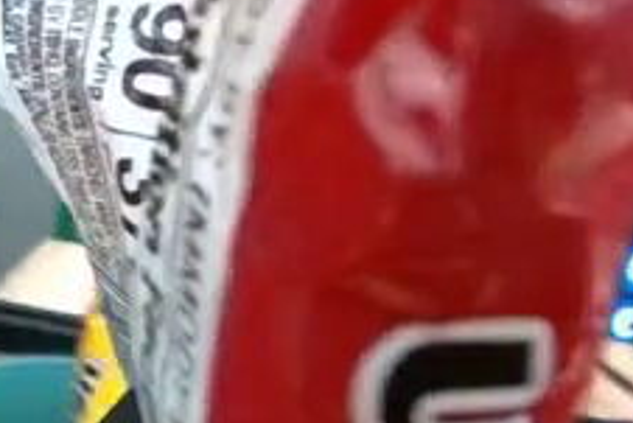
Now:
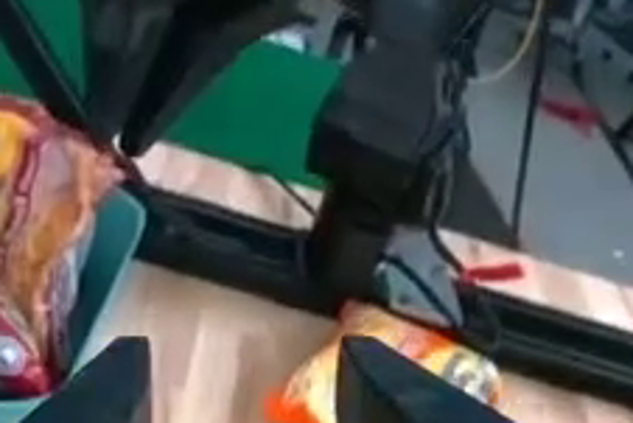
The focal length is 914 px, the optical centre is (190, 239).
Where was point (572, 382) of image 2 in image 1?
out of view
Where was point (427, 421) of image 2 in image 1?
on the gripper
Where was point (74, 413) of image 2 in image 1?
on the gripper
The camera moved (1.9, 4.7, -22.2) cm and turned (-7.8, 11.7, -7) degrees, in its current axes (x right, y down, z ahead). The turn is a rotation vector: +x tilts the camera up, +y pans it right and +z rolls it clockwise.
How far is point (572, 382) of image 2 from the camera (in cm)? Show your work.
Match in image 1: out of view, so can't triangulate
Depth ≈ 62.3 cm
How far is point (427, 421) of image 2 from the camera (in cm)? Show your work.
Match in image 1: it moves with the camera, so can't triangulate
Depth ≈ 8.1 cm
